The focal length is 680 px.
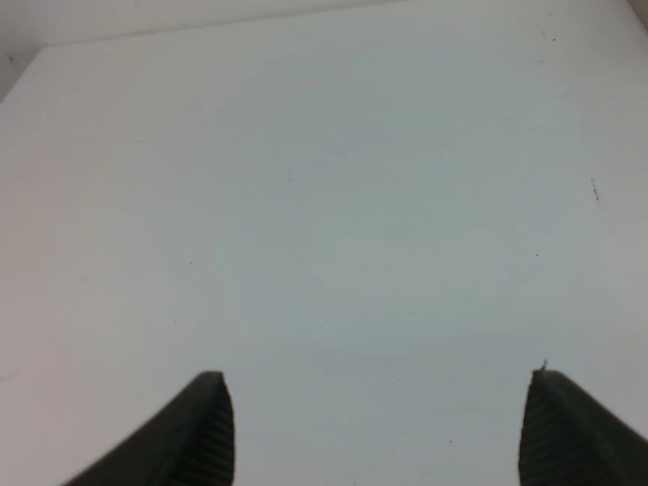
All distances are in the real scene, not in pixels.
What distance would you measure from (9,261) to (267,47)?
25.2 cm

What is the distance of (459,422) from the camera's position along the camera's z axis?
0.267 m

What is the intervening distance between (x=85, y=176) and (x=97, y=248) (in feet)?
0.247

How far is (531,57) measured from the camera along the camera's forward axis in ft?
1.504

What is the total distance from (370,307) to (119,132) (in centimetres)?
24.5

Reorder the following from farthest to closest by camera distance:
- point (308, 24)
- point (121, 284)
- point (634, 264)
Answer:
1. point (308, 24)
2. point (121, 284)
3. point (634, 264)

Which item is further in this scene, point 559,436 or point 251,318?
point 251,318

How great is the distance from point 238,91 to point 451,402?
29.6 cm

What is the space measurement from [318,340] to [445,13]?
32.5 centimetres

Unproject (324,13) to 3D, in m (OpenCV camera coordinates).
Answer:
(0.001, -0.187, 0.560)

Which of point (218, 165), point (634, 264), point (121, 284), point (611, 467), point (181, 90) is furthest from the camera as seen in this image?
point (181, 90)

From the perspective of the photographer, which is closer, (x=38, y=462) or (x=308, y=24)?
(x=38, y=462)

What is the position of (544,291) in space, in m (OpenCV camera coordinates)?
(0.101, 0.022, 0.308)

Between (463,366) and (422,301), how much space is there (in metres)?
0.041

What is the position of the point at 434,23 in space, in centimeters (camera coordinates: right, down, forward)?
(8.4, -16.7, 51.7)

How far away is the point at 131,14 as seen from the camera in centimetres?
58.3

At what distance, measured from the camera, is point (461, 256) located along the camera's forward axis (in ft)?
1.092

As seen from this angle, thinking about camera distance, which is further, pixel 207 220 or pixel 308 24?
pixel 308 24

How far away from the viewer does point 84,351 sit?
0.329 metres

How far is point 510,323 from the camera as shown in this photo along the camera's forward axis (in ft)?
0.977

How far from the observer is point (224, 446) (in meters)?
0.111

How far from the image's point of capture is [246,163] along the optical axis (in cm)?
42.1

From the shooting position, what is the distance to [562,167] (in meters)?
0.369
